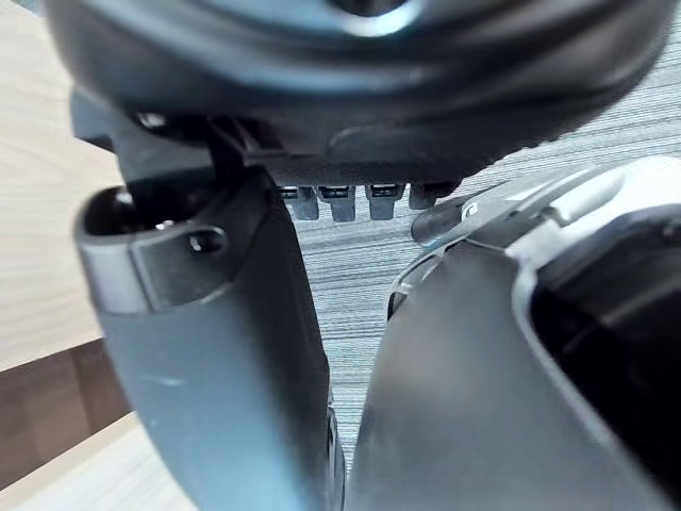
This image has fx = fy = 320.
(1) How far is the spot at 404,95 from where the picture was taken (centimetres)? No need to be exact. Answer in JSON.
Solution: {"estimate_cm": 5}
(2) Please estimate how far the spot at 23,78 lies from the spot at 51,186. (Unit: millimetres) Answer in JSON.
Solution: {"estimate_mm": 138}
